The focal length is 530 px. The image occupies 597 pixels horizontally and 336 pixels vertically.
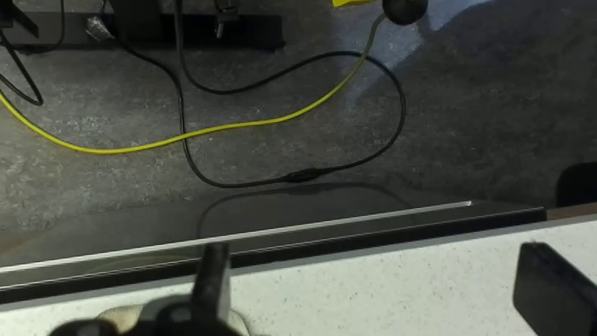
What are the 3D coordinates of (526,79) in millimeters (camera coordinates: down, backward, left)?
(-231, -1441, -594)

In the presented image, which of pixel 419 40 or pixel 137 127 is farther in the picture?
pixel 419 40

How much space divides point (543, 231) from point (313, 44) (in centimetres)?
93.9

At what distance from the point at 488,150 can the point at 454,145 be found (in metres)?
0.10

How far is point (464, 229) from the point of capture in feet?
1.60

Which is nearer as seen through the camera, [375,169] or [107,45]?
[107,45]

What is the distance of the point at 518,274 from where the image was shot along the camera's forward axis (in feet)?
0.54

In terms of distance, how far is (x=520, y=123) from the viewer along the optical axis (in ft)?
4.73

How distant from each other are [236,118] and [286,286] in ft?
2.97

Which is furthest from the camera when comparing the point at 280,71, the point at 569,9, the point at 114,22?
the point at 569,9

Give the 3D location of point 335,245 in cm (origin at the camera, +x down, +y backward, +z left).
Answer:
(6.7, -46.2, -3.2)

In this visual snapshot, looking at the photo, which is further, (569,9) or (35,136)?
(569,9)

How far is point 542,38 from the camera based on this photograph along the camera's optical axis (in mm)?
1447

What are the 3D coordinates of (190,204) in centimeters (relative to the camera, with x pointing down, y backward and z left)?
(7.9, -113.4, 23.4)

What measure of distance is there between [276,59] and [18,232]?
731mm

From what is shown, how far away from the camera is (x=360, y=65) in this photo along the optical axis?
4.389ft

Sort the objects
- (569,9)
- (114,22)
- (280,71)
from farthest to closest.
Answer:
(569,9), (280,71), (114,22)

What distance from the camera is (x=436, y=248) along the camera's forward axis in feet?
1.47

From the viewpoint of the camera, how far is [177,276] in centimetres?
42.8

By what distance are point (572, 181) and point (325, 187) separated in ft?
2.17

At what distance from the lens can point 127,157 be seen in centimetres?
123.4

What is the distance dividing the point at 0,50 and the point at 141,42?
0.32 metres

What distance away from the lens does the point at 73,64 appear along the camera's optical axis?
1202mm
